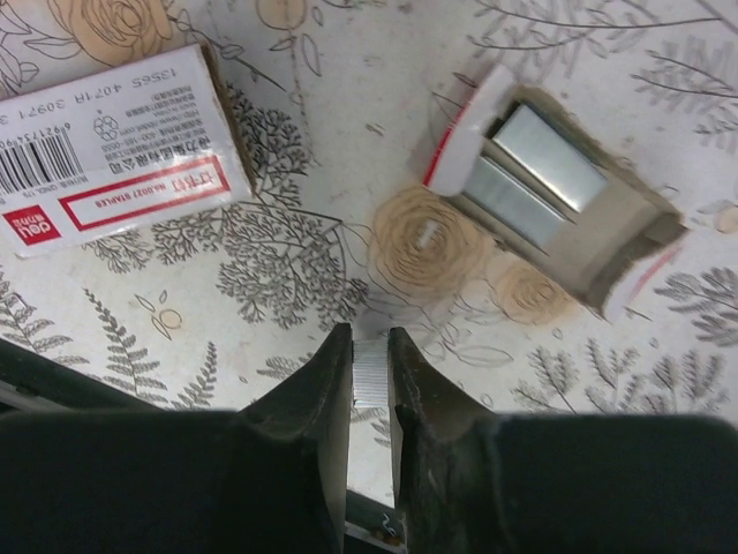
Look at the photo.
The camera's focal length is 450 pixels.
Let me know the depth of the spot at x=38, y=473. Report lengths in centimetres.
Its depth is about 3.1 centimetres.

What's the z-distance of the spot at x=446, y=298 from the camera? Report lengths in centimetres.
Estimated at 15.3 centimetres.

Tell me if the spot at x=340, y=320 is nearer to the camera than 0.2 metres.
Yep.

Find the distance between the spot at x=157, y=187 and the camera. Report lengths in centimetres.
Roughly 11.7 centimetres from the viewpoint.

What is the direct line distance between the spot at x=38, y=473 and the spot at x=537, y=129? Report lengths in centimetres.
Roughly 12.7 centimetres in a straight line.

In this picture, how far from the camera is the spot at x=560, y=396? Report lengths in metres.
Looks like 0.173 metres.

